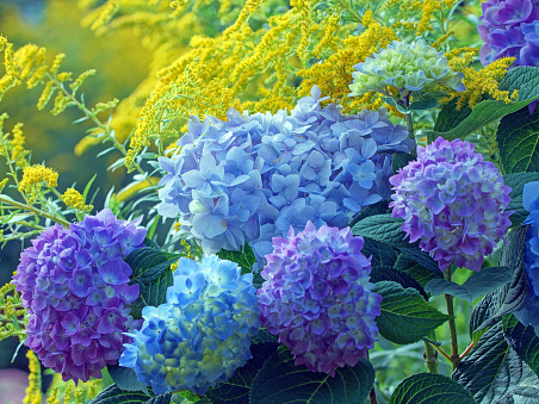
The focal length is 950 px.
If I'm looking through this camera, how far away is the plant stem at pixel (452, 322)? 834 millimeters
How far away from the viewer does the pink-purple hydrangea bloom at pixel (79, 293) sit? 827 millimeters
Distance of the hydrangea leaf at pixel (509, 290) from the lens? 834 millimeters
